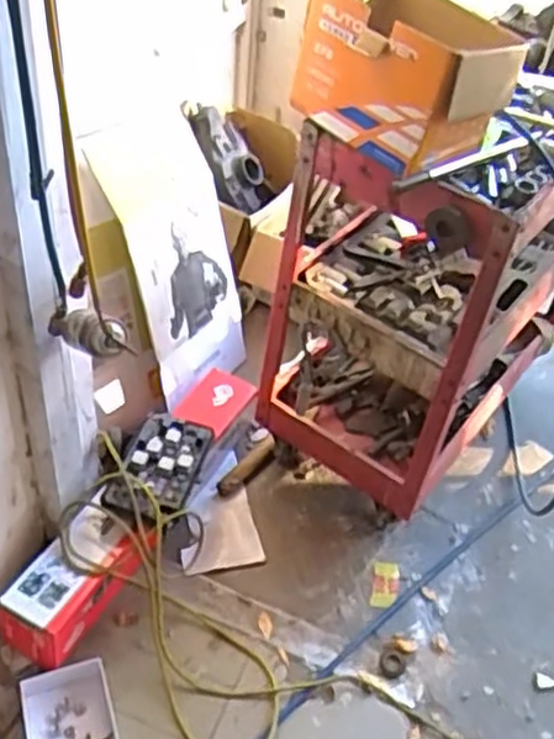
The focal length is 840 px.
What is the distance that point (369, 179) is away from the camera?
1.28 meters

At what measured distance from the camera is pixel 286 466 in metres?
1.84

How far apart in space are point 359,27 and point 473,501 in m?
1.08

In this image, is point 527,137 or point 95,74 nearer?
point 527,137

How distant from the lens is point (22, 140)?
1057 millimetres

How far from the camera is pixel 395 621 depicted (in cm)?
162.1

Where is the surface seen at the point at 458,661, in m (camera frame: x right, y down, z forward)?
(0.332, 0.531, 1.576)

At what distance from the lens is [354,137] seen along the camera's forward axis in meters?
1.24

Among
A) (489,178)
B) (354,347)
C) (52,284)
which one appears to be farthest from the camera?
(354,347)

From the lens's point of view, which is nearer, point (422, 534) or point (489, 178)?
point (489, 178)

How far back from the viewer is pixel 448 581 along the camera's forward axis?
1697mm

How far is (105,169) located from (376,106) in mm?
681

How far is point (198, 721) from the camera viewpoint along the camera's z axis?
144.1cm

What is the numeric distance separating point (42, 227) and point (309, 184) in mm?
459

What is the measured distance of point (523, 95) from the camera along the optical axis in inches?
60.14

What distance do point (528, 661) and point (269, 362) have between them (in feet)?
2.41

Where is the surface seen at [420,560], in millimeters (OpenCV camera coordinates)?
(288, 381, 1717)

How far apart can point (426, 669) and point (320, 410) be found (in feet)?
1.77

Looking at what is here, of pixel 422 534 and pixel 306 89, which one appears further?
pixel 422 534

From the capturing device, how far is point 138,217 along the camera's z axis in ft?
5.56

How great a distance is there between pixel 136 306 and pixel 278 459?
449 millimetres

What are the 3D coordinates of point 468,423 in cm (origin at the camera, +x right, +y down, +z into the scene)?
(40.3, 11.3, 177.6)

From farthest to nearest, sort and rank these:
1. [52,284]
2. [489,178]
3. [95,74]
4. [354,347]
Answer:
[95,74], [354,347], [489,178], [52,284]
